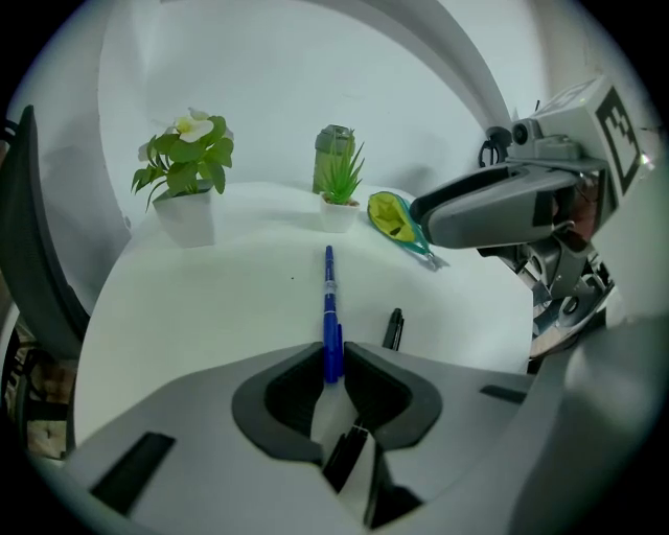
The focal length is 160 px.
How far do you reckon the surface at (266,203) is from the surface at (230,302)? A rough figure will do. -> 22 centimeters
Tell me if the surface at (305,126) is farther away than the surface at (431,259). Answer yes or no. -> yes
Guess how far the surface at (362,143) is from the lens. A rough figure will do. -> 49 centimeters
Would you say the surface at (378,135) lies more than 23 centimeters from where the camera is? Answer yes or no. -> yes
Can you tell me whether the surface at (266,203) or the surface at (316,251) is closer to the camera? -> the surface at (316,251)
